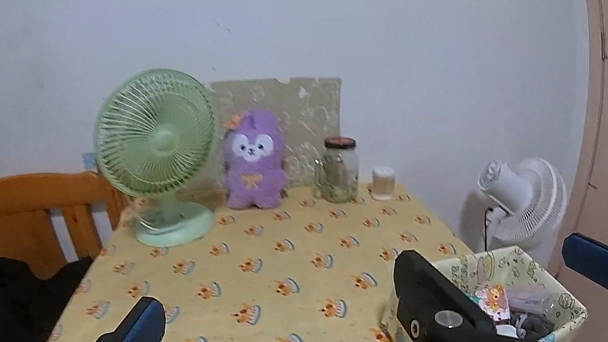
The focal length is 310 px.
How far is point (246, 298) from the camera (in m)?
0.433
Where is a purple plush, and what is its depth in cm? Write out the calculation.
Pixel: (256, 178)
Opposite edges: (254, 110), (258, 207)
Apparent span = √((258 - 254)² + (207 - 110)²) = 97 px
Physical span ≈ 22.4 cm
Depth = focal length · physical span / apparent span = 310 · 22.4 / 97 = 71.6 cm
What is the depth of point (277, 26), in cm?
63.4
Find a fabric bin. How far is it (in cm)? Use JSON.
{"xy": [508, 267], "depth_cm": 34.7}
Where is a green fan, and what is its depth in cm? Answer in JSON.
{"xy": [155, 129], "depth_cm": 43.8}
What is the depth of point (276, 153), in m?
0.682
